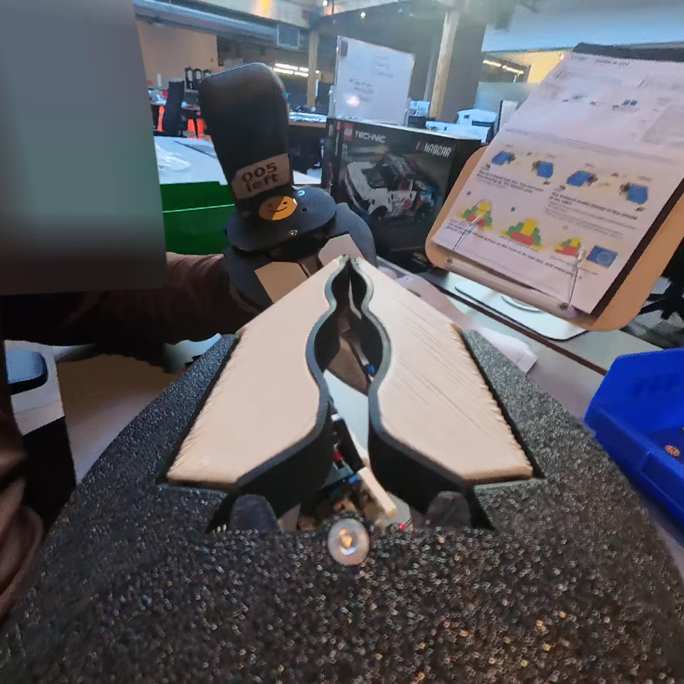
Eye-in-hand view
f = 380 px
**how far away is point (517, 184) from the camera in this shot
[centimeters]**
Close to 59.0 cm.

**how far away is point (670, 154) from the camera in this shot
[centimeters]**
Close to 47.8 cm.

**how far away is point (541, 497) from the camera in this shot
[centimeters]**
Close to 6.4 cm.

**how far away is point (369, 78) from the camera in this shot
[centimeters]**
Close to 315.4 cm.

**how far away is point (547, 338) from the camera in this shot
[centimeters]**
Close to 59.1 cm.

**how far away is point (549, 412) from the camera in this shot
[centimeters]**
Close to 7.7 cm.

